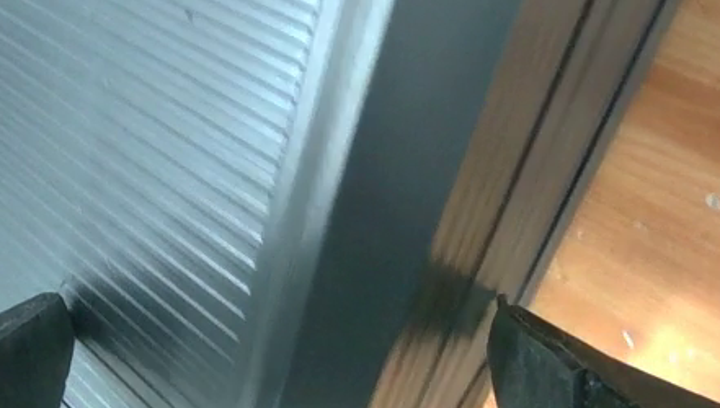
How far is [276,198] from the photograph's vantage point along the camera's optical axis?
10.0 cm

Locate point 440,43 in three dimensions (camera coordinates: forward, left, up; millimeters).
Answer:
(86, -9, 19)

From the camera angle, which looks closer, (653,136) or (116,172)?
(116,172)

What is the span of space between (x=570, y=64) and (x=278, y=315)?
5.8 cm

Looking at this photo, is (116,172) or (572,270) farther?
(572,270)

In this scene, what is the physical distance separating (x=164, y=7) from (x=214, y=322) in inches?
1.97

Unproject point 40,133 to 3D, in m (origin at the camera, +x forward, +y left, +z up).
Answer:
(0.132, 0.062, 0.014)

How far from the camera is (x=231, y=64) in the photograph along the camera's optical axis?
10.1 cm

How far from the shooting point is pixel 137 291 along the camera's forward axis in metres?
0.12

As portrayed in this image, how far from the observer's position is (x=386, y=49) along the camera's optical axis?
0.09 metres

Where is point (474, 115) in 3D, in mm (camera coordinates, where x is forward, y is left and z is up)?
(89, -14, 11)

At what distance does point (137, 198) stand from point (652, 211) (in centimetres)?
11.8

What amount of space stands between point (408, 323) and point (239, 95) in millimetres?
41

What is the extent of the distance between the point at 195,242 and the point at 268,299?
0.68 inches

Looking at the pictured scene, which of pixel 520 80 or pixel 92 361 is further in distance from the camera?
pixel 92 361

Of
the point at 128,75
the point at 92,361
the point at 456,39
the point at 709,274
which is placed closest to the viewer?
the point at 456,39

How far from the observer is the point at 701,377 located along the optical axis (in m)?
0.17

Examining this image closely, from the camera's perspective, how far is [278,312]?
10.3 centimetres

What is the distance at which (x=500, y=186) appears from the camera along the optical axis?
0.11 m

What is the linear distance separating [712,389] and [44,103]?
0.16m

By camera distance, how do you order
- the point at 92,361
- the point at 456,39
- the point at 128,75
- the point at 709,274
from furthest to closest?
the point at 709,274
the point at 92,361
the point at 128,75
the point at 456,39

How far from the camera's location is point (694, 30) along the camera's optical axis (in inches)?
6.12

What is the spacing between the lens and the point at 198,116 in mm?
106
